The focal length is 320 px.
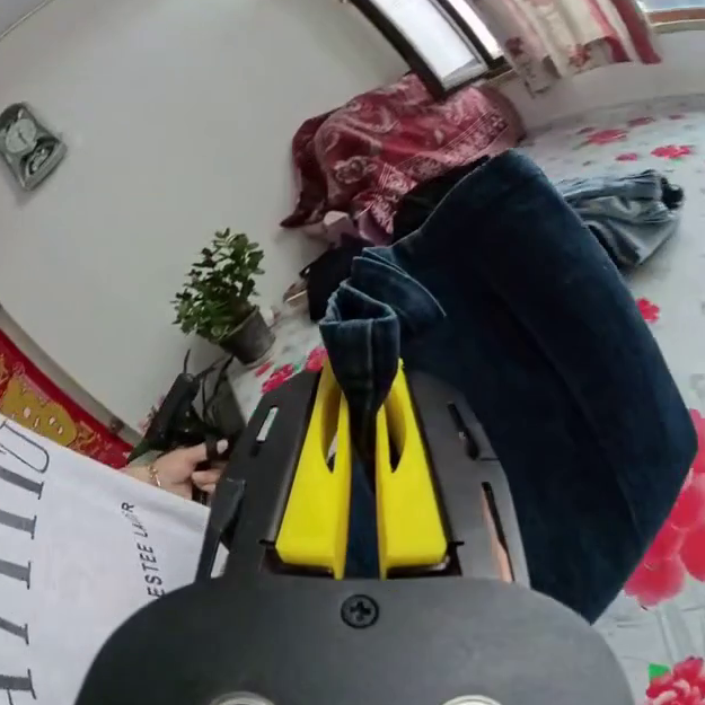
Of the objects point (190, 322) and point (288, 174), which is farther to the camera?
point (288, 174)

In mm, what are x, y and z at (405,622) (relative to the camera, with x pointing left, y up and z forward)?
(-9, -44, 40)

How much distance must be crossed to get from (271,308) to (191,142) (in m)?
1.039

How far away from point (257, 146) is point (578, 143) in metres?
1.672

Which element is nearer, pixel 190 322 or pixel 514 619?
pixel 514 619

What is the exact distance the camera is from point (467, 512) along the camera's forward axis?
0.063 m

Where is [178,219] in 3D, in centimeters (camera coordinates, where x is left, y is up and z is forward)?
(90.4, 70.4, 144.7)

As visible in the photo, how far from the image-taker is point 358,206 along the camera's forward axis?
4.729 ft

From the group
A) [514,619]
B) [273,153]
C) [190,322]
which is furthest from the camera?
[273,153]

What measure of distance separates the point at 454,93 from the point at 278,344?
178.5 cm

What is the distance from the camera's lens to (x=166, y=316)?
1.500 metres

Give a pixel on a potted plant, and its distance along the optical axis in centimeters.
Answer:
(223, 294), 125.9 centimeters

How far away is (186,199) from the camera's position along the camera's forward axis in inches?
56.67

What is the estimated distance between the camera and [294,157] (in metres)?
1.669

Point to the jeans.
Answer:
[538,355]

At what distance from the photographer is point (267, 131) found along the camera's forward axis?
1.545m

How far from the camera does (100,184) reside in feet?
3.873

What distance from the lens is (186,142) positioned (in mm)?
1347

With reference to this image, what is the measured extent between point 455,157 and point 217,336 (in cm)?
143.9
